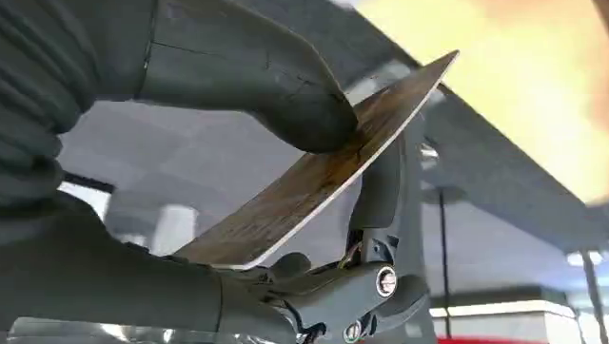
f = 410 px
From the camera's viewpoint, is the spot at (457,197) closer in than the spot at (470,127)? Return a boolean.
false
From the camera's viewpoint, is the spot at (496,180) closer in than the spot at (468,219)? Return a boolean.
true
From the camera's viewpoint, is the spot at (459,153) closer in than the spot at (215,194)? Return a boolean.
true
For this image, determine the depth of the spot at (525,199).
approx. 7.9 feet
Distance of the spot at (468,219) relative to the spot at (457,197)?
approx. 1.4 feet
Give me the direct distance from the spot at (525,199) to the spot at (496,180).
approx. 1.2 feet
